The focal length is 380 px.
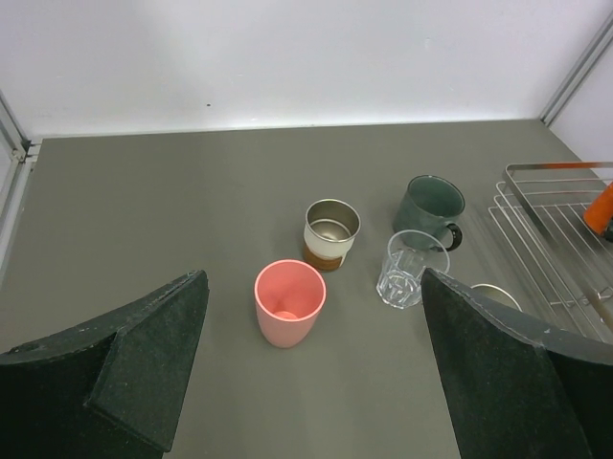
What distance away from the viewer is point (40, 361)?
6.1cm

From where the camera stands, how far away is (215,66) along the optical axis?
2.219 feet

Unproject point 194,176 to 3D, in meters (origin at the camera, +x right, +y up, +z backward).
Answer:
(-0.203, 0.094, -0.650)

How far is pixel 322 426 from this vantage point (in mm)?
423

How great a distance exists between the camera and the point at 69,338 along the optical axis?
0.265 ft

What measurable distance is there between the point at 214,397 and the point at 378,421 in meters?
0.194

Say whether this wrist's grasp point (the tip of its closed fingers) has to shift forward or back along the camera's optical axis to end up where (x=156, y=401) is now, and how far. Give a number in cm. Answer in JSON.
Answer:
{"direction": "back", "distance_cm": 4.7}

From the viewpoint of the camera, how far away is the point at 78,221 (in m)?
0.559

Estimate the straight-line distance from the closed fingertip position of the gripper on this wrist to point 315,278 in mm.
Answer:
286

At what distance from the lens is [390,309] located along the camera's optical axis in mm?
533

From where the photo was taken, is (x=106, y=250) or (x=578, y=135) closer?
(x=106, y=250)

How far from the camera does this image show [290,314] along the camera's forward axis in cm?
50.4

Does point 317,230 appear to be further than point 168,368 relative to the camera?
Yes

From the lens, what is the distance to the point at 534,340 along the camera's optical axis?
77 mm

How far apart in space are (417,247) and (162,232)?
0.378 meters

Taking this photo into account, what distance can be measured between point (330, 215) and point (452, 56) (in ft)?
1.615

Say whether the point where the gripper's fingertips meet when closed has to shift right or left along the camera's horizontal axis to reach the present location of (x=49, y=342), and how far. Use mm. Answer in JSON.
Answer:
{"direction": "left", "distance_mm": 56}

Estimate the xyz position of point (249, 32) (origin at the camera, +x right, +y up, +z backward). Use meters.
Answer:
(-0.108, 0.343, -0.645)

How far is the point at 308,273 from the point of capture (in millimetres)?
438

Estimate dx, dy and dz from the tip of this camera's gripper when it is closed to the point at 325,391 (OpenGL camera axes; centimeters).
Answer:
(1.6, -17.5, -29.9)

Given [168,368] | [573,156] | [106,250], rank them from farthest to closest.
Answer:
[573,156] > [106,250] > [168,368]

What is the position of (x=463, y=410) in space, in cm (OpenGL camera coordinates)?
(4.4, -5.2, -10.7)

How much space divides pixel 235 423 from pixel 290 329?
0.123m

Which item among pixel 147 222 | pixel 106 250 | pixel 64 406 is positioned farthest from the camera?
pixel 147 222

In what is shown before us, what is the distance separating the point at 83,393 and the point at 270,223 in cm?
53.5

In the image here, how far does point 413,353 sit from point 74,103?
705 millimetres

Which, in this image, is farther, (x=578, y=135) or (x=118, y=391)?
(x=578, y=135)
